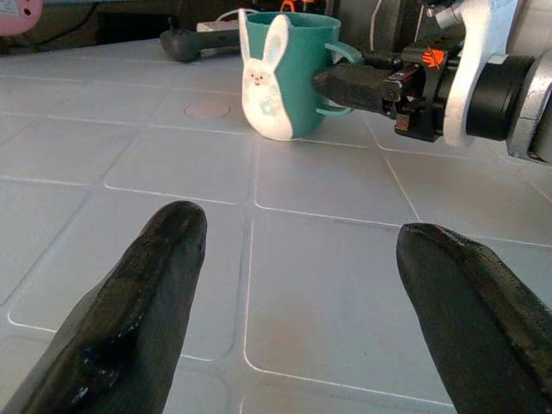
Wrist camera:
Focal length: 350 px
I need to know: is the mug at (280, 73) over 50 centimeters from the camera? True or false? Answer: false
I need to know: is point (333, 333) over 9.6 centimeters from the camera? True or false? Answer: true
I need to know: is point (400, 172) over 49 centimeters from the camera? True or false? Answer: false
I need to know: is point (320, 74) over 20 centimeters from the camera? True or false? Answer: true
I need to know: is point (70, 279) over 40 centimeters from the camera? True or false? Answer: false
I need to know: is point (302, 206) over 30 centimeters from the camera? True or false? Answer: false
